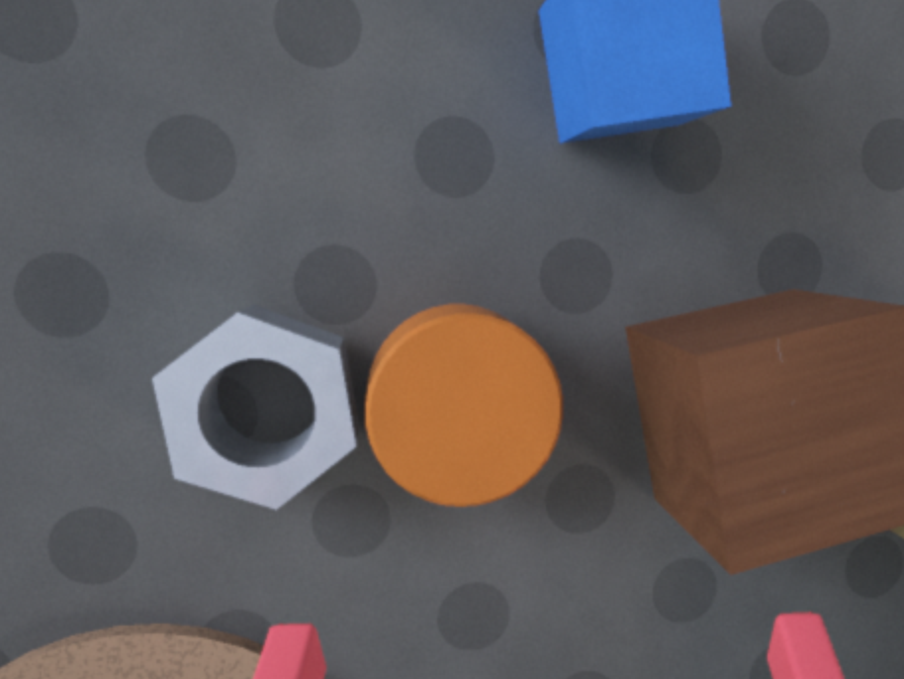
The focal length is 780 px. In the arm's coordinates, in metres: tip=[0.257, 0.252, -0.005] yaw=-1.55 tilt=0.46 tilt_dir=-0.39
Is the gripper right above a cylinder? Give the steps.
Cylinder: at (461, 406)
Spot straight below the gripper: (494, 502)
Error right in the image ≈ -0.007 m
Error up in the image ≈ 0.027 m
Image right, in the arm's axes = (cos(yaw), sin(yaw)) = (cos(-1.55), sin(-1.55)) = (0.021, -1.000)
Image up, in the arm's axes = (-sin(yaw), cos(yaw)) = (1.000, 0.021)
Move = error right × image right + error up × image up = -0.007 × (0.021, -1.000) + 0.027 × (1.000, 0.021) = (0.027, 0.008) m
Target = tip + move = (0.257, 0.252) + (0.027, 0.008) = (0.284, 0.260) m
Length of the move = √(0.027² + 0.008²) = 0.028 m
Lined up (within 0.02 m)? 0.028 ≥ 0.02, so no
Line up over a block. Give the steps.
Block: at (782, 422)
Spot straight below the gripper: (494, 502)
Error right in the image ≈ 0.047 m
Error up in the image ≈ 0.025 m
Image right, in the arm's axes = (cos(yaw), sin(yaw)) = (cos(-1.55), sin(-1.55)) = (0.021, -1.000)
Image up, in the arm's axes = (-sin(yaw), cos(yaw)) = (1.000, 0.021)
Move = error right × image right + error up × image up = 0.047 × (0.021, -1.000) + 0.025 × (1.000, 0.021) = (0.026, -0.046) m
Target = tip + move = (0.257, 0.252) + (0.026, -0.046) = (0.283, 0.206) m
Length of the move = √(0.026² + (-0.046)²) = 0.053 m
Lined up to begin with (within 0.02 m)? 0.053 ≥ 0.02, so no
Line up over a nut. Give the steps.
Nut: at (236, 454)
Spot straight below the gripper: (494, 502)
Error right in the image ≈ -0.050 m
Error up in the image ≈ 0.019 m
Image right, in the arm's axes = (cos(yaw), sin(yaw)) = (cos(-1.55), sin(-1.55)) = (0.021, -1.000)
Image up, in the arm's axes = (-sin(yaw), cos(yaw)) = (1.000, 0.021)
Move = error right × image right + error up × image up = -0.050 × (0.021, -1.000) + 0.019 × (1.000, 0.021) = (0.018, 0.050) m
Target = tip + move = (0.257, 0.252) + (0.018, 0.050) = (0.275, 0.302) m
Length of the move = √(0.018² + 0.050²) = 0.053 m
Lined up to begin with (within 0.02 m)? 0.053 ≥ 0.02, so no
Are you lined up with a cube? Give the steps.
Cube: at (635, 46)
Spot straight below the gripper: (494, 502)
Error right in the image ≈ 0.025 m
Error up in the image ≈ 0.091 m
Image right, in the arm's axes = (cos(yaw), sin(yaw)) = (cos(-1.55), sin(-1.55)) = (0.021, -1.000)
Image up, in the arm's axes = (-sin(yaw), cos(yaw)) = (1.000, 0.021)
Move = error right × image right + error up × image up = 0.025 × (0.021, -1.000) + 0.091 × (1.000, 0.021) = (0.092, -0.023) m
Target = tip + move = (0.257, 0.252) + (0.092, -0.023) = (0.349, 0.229) m
Length of the move = √(0.092² + (-0.023)²) = 0.095 m
Lined up (within 0.02 m)? 0.095 ≥ 0.02, so no
